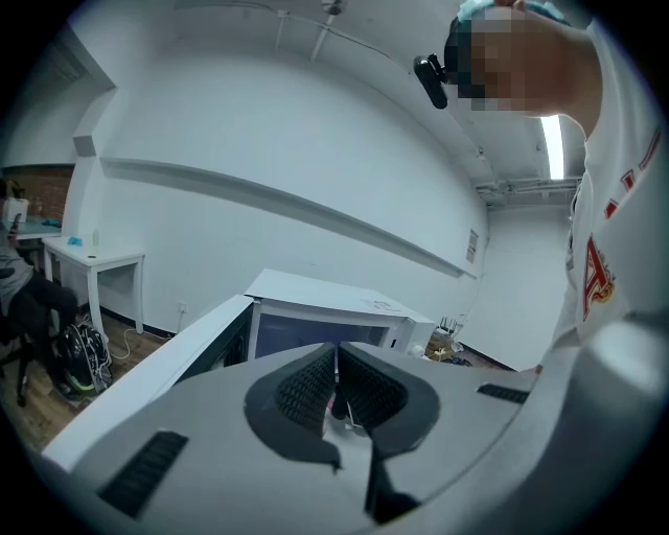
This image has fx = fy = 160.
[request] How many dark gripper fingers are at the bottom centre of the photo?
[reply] There are two dark gripper fingers.
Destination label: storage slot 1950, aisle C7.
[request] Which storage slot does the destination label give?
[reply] The label gives storage slot 1950.
[request] Taking depth into account, what's the distance between the microwave @ (x=324, y=312) and pixel (x=286, y=282)?
[reply] approximately 149 mm
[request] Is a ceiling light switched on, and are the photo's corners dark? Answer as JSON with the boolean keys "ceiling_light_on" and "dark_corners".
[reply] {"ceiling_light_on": true, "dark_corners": true}
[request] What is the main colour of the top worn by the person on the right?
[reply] The top is mainly white.
